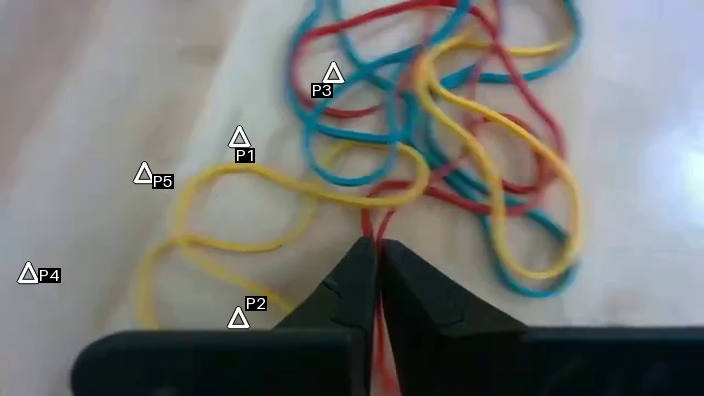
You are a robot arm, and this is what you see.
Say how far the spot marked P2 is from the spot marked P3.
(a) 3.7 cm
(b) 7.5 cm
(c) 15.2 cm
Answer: b
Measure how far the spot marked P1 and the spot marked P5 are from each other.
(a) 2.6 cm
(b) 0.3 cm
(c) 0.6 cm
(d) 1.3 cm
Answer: a
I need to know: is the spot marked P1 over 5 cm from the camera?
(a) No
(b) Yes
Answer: b
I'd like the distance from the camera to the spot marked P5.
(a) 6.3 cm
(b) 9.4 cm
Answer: b
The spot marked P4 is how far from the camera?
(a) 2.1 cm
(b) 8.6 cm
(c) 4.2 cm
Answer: b
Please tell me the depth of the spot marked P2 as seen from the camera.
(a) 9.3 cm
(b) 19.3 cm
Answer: a
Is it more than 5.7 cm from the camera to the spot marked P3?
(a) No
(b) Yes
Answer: b
